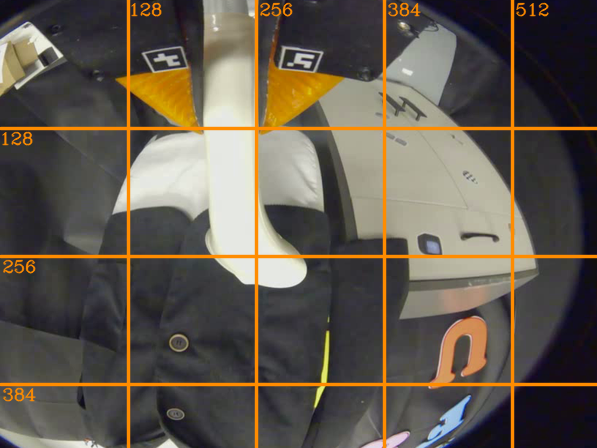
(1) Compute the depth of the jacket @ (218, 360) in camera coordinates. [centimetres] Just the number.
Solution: 21.1
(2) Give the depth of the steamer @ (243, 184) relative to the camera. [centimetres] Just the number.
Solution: 12.6
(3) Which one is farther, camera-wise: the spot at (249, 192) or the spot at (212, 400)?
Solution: spot at (212, 400)
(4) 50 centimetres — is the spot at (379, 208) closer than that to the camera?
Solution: yes
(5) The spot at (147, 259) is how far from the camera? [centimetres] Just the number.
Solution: 26.5
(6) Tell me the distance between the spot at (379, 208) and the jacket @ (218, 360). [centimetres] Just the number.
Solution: 33.3
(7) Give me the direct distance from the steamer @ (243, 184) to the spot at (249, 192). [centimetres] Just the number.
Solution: 0.6
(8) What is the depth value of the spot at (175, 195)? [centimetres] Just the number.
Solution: 33.5
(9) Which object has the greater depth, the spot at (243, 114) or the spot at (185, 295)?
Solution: spot at (185, 295)
